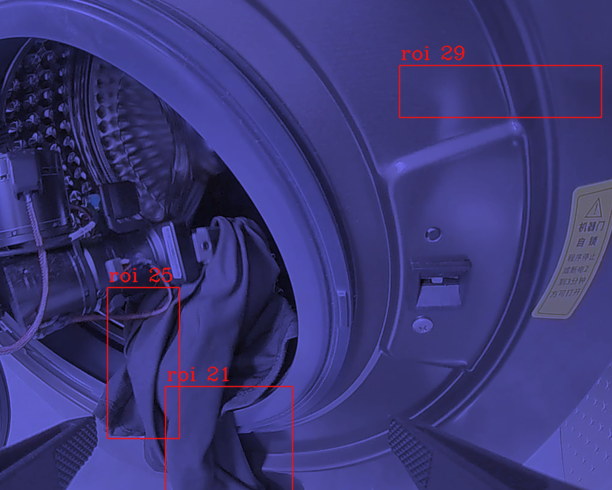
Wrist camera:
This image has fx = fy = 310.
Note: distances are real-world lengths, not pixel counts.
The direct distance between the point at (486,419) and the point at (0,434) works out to 47.2cm.
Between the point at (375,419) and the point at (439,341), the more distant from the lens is the point at (375,419).
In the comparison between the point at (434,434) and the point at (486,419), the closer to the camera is the point at (434,434).
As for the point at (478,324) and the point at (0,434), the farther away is the point at (0,434).
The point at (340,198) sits 10.3cm from the camera.
